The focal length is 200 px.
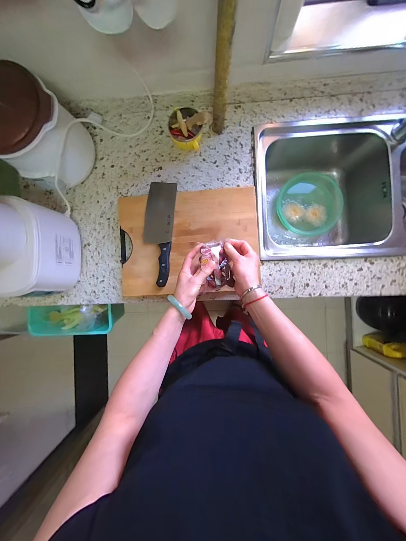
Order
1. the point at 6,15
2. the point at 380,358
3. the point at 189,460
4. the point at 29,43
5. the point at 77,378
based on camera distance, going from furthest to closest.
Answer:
the point at 77,378
the point at 380,358
the point at 29,43
the point at 6,15
the point at 189,460

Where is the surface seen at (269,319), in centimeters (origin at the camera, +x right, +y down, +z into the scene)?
(12.3, 9.2, 37.1)

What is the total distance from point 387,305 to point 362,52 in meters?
1.018

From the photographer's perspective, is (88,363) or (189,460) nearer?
(189,460)

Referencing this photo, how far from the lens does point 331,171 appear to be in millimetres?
748

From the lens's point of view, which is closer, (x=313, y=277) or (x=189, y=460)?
(x=189, y=460)

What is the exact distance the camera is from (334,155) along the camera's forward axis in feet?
2.326

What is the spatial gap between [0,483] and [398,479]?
2.146 m

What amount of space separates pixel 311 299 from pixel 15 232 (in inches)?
58.94

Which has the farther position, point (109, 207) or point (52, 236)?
point (109, 207)

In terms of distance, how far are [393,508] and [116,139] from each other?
87.1 cm

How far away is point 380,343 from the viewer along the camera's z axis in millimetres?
1048

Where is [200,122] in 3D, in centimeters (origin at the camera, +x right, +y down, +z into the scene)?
(-0.7, -39.7, 53.6)

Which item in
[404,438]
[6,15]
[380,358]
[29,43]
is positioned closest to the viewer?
[6,15]

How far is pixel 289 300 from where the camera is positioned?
146.7cm

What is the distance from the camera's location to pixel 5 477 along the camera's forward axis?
128.8 cm

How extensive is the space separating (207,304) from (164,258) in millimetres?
758

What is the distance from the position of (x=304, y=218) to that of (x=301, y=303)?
0.849 metres

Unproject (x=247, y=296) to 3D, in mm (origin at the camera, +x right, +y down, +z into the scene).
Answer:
(88, 51, 393)

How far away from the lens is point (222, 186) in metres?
0.596

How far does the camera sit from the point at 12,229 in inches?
17.02

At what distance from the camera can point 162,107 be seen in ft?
1.949

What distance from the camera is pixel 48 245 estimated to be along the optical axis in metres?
0.481
